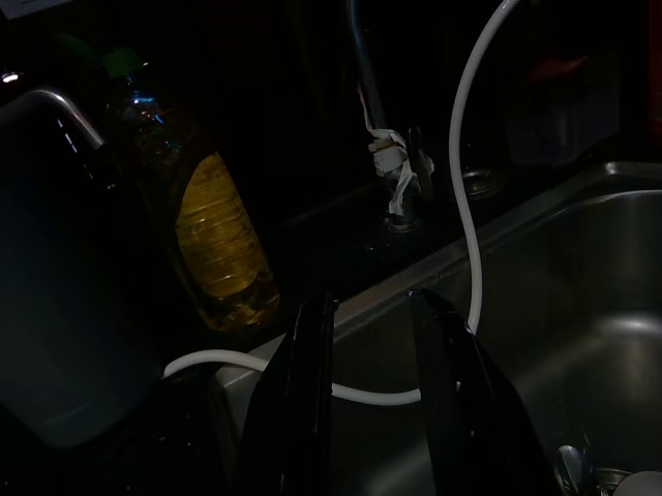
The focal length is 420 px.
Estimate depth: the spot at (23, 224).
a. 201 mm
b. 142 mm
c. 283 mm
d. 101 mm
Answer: c
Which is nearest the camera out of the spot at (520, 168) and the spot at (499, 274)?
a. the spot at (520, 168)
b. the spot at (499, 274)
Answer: b
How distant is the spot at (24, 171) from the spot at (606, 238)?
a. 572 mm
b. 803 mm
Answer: a
